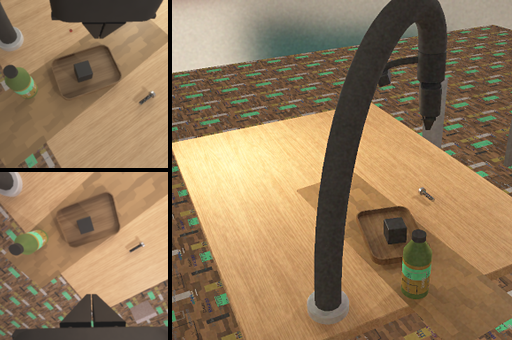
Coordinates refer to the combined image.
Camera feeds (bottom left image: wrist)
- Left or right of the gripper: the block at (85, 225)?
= left
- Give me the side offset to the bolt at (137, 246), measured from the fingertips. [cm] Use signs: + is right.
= 18.8
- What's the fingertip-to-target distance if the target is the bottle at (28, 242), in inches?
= 9.9
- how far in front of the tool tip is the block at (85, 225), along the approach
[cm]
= 25.7
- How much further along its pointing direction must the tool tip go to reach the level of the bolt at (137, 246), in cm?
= 29.5
